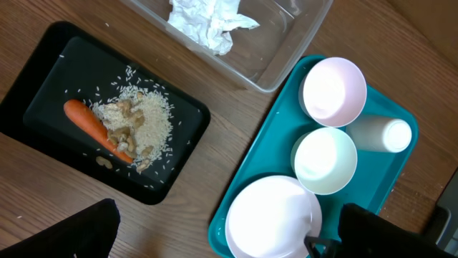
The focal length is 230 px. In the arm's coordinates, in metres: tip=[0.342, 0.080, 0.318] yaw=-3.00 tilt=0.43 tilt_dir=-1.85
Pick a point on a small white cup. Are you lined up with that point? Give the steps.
Small white cup: pixel (323, 153)
Where the gripper would land: (196, 137)
Error right in the image ≈ 0.238 m
Error up in the image ≈ -0.029 m
Image right, in the arm's axes = (cos(yaw), sin(yaw)) = (cos(-3.00), sin(-3.00)) = (-0.990, -0.141)
Image up, in the arm's axes = (-sin(yaw), cos(yaw)) = (0.141, -0.990)
Move = error right * image right + error up * image up = 0.238 * (-0.990, -0.141) + (-0.029) * (0.141, -0.990) = (-0.240, -0.005) m
New position = tip + move = (0.342, 0.080) + (-0.240, -0.005) = (0.102, 0.075) m
Distance to move = sqrt((-0.240)^2 + (-0.005)^2) = 0.240 m
Lined up (within 0.02 m)? 0.240 >= 0.02, so no
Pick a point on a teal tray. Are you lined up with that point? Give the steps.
Teal tray: pixel (288, 124)
Where the gripper would land: (196, 137)
Error right in the image ≈ 0.174 m
Error up in the image ≈ 0.024 m
Image right, in the arm's axes = (cos(yaw), sin(yaw)) = (cos(-3.00), sin(-3.00)) = (-0.990, -0.141)
Image up, in the arm's axes = (-sin(yaw), cos(yaw)) = (0.141, -0.990)
Move = error right * image right + error up * image up = 0.174 * (-0.990, -0.141) + 0.024 * (0.141, -0.990) = (-0.169, -0.048) m
New position = tip + move = (0.342, 0.080) + (-0.169, -0.048) = (0.173, 0.032) m
Distance to move = sqrt((-0.169)^2 + (-0.048)^2) = 0.176 m
Lined up (within 0.02 m)? 0.176 >= 0.02, so no
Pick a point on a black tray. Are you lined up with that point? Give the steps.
Black tray: pixel (74, 64)
Where the gripper would land: (196, 137)
Error right in the image ≈ -0.195 m
Error up in the image ≈ 0.119 m
Image right, in the arm's axes = (cos(yaw), sin(yaw)) = (cos(-3.00), sin(-3.00)) = (-0.990, -0.141)
Image up, in the arm's axes = (-sin(yaw), cos(yaw)) = (0.141, -0.990)
Move = error right * image right + error up * image up = -0.195 * (-0.990, -0.141) + 0.119 * (0.141, -0.990) = (0.210, -0.090) m
New position = tip + move = (0.342, 0.080) + (0.210, -0.090) = (0.552, -0.010) m
Distance to move = sqrt(0.210^2 + (-0.090)^2) = 0.228 m
Lined up (within 0.02 m)? 0.228 >= 0.02, so no
